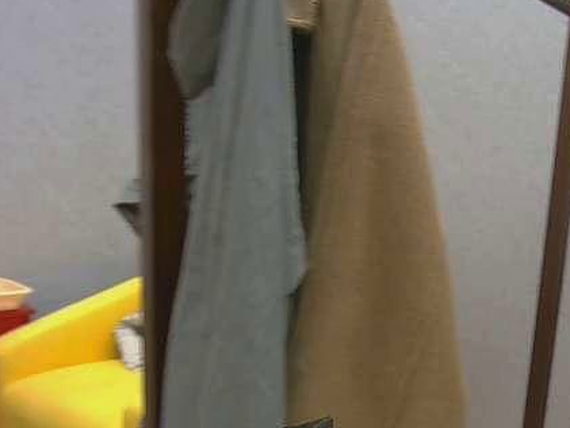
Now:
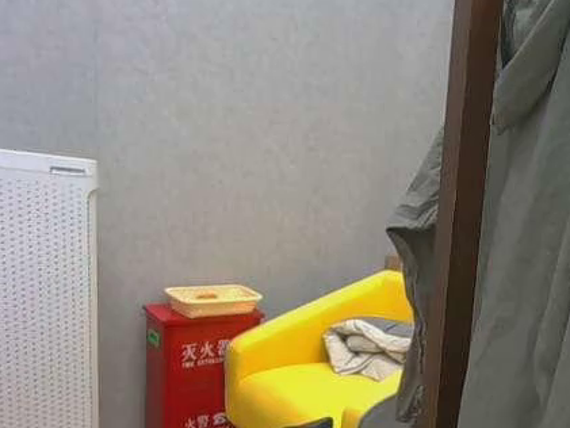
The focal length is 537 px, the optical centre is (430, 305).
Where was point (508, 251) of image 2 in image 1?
[192, 220]
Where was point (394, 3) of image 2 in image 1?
out of view
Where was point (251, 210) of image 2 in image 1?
[11, 190]
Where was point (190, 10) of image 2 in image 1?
out of view
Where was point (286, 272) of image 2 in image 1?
[66, 262]
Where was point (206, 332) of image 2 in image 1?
out of view
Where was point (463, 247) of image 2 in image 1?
[164, 218]
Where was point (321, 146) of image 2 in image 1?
[102, 120]
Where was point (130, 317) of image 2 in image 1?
out of view
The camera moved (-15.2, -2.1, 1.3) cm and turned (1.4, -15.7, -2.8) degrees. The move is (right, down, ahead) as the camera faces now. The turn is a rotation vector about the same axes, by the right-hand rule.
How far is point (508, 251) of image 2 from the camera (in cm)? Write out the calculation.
Same point in image 1: (192, 220)
Lens distortion: small
Corrected for the turn = (192, 220) rotated by (-1.4, 15.7, 2.8) degrees = (357, 232)
Parallax in x = 357 − 508 = -151 px
Pixels from centre = 357 − 430 = -73 px
Depth = (focal length × move right − pixels from centre × move ahead) ÷ parallax = (537 × (-15.2) − (-73) × 1.3) ÷ (-151) = (-8162.4 − (-94.9)) ÷ (-151) = -8067.5 ÷ (-151) = 53.4 cm
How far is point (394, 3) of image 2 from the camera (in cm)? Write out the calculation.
Same point in image 1: out of view, so can't triangulate
Depth ≈ 232.2 cm
